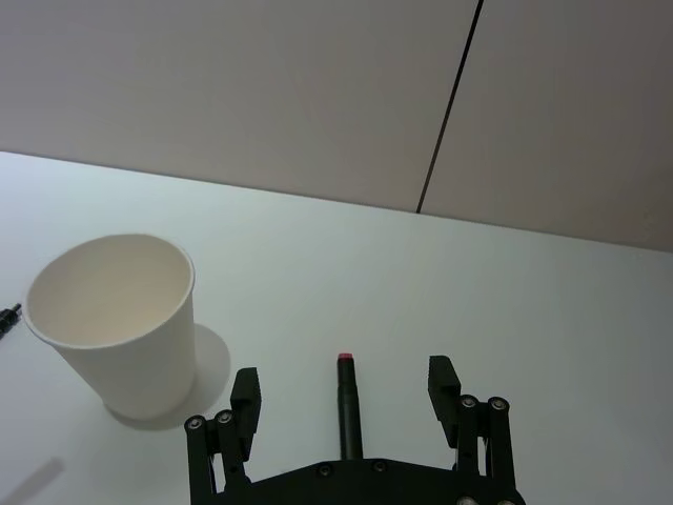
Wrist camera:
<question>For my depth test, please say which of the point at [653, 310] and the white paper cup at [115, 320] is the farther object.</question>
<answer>the point at [653, 310]</answer>
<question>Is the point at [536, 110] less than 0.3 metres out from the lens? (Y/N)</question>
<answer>N</answer>
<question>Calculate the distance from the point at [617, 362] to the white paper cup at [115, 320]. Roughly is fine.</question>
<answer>0.43 metres</answer>
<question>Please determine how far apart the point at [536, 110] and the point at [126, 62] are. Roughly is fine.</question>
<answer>0.41 metres</answer>
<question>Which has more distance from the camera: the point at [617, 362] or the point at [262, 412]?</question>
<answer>the point at [617, 362]</answer>
